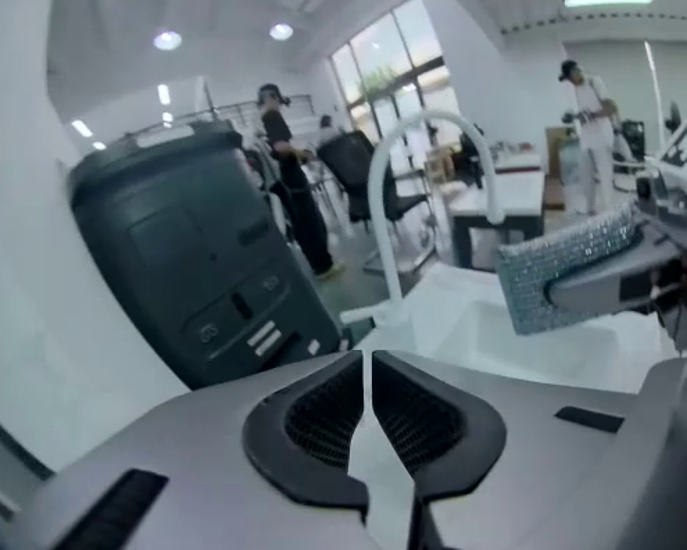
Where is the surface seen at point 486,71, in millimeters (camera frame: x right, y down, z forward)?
(2413, -3442, 2120)

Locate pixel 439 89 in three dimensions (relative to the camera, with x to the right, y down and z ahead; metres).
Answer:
(1.940, -3.812, 3.091)

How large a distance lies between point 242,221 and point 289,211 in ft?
3.581

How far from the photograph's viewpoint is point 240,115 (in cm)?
406.3

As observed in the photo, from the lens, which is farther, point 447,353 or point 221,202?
point 221,202

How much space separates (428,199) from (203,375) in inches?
61.51

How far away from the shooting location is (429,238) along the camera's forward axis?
1.662 meters

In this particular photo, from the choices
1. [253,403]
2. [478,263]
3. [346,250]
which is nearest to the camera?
[253,403]

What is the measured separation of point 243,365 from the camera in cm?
57.4

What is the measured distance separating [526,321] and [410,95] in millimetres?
5466

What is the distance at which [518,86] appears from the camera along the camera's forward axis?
1936 mm

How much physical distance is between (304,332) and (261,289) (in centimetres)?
22.7

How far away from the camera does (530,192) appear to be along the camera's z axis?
687 millimetres

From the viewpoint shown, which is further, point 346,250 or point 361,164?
point 346,250

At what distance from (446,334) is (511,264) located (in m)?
0.245

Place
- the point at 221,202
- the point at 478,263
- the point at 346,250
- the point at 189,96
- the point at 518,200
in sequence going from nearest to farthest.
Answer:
the point at 221,202
the point at 518,200
the point at 478,263
the point at 346,250
the point at 189,96

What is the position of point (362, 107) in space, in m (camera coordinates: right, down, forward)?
(0.437, -4.311, 4.417)

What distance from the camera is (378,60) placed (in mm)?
3411

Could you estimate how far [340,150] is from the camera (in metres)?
1.166

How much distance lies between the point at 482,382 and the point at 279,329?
66.6 cm

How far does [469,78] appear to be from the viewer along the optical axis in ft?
7.809

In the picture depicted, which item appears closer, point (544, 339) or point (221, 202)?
point (544, 339)

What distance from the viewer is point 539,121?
2.036 m
